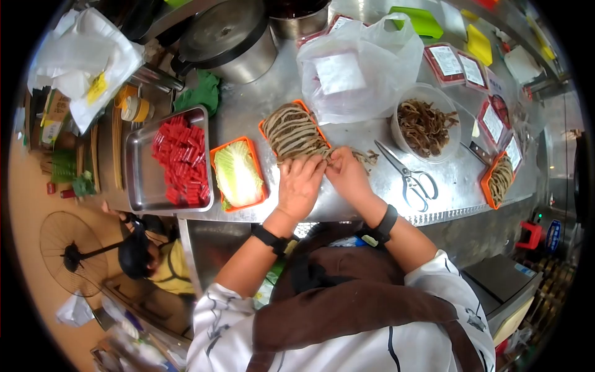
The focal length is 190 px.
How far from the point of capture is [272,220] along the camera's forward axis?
13.85 inches

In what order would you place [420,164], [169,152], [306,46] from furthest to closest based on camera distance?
[169,152]
[420,164]
[306,46]

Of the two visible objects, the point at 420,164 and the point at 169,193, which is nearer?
the point at 420,164

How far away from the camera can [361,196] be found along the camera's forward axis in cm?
33.1

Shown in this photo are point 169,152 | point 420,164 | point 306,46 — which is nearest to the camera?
point 306,46

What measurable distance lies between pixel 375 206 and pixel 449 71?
50.1 centimetres

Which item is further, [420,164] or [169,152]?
[169,152]

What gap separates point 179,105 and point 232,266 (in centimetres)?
49.5

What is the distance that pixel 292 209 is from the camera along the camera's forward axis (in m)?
0.355

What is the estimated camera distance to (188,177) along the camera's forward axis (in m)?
0.468

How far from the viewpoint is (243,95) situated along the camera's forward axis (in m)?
0.468

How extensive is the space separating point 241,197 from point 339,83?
0.347 metres

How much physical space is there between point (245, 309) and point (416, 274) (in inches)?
11.53

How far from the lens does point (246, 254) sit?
1.032 feet

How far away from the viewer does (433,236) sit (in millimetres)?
1105

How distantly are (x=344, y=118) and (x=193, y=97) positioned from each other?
16.55 inches

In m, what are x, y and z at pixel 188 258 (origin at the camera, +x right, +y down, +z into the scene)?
(-0.430, 0.303, 0.602)

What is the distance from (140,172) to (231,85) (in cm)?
45.5

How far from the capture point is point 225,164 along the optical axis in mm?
427

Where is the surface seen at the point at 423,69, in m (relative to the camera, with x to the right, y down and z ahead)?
(0.358, -0.320, 0.396)

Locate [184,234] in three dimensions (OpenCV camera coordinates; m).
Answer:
(-0.425, 0.202, 0.591)

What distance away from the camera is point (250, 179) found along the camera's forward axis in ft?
1.395
